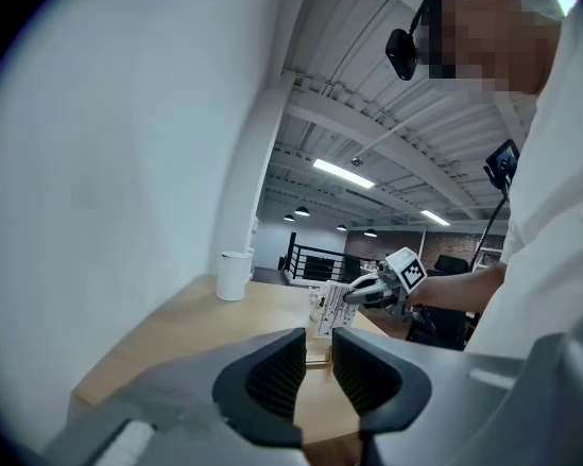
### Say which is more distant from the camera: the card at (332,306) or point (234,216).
Point (234,216)

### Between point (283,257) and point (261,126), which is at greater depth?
Point (283,257)

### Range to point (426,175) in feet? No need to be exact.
About 6 feet

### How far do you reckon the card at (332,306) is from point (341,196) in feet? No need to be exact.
About 14 feet

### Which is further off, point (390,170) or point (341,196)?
Point (341,196)

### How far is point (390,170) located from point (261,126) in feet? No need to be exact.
About 8 feet

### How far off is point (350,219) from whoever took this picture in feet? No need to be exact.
About 16 feet

